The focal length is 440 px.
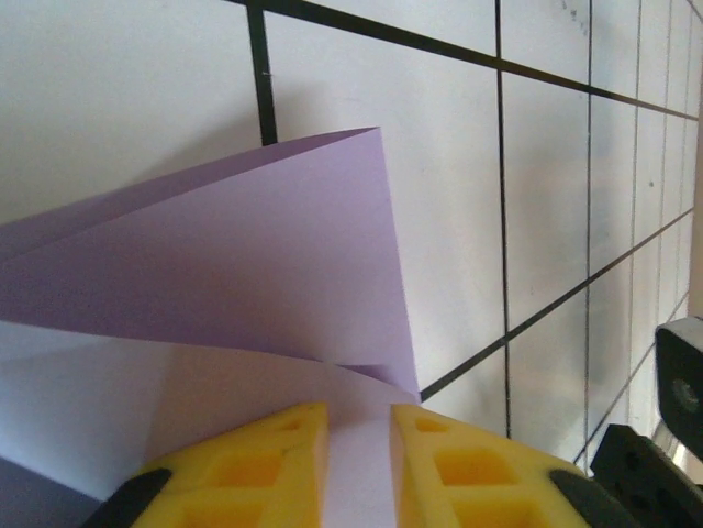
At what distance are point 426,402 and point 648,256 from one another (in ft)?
1.026

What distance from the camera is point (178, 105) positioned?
0.237 ft

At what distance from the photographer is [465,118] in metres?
0.137

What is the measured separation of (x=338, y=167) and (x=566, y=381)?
0.634 feet

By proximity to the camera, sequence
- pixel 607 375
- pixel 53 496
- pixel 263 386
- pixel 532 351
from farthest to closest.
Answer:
pixel 607 375 → pixel 532 351 → pixel 263 386 → pixel 53 496

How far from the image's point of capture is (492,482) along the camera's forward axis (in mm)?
70

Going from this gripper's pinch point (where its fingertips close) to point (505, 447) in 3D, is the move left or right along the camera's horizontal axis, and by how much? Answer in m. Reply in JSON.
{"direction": "right", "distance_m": 0.024}

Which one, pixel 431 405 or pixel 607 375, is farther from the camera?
pixel 607 375

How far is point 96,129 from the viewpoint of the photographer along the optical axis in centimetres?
6.4

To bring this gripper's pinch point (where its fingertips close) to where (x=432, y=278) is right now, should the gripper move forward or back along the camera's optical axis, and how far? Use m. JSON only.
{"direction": "forward", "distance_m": 0.035}

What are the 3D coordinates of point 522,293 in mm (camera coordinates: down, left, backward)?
(11, -70, -176)

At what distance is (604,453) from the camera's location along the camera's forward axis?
0.169 metres

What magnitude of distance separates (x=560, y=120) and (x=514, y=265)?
76 millimetres

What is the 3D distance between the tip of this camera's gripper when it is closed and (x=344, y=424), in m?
0.005

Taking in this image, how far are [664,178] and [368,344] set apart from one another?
0.390 m

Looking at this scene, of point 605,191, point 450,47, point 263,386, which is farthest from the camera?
point 605,191

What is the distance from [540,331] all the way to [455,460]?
0.139 m

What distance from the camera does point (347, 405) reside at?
9.8 centimetres

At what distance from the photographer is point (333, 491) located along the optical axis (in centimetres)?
9.6

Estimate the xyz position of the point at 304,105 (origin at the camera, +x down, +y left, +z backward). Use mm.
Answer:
(-34, 9, -91)

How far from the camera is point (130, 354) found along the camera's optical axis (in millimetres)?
68

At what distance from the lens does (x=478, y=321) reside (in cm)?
15.2

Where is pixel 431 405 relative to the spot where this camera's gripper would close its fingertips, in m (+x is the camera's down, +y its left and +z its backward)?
(0.009, -0.024, -0.040)

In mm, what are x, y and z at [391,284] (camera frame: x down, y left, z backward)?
(4, -10, -104)

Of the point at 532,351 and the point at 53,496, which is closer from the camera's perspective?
the point at 53,496

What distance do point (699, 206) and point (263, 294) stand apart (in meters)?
0.646

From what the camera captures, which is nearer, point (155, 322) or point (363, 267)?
point (155, 322)
